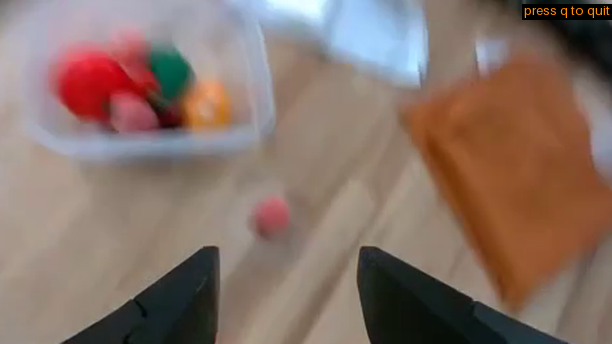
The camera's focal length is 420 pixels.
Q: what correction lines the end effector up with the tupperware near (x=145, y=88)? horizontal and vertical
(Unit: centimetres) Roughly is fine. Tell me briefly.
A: 10 cm left and 2 cm up.
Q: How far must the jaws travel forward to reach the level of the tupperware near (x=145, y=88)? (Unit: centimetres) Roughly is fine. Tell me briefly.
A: Around 25 cm forward.
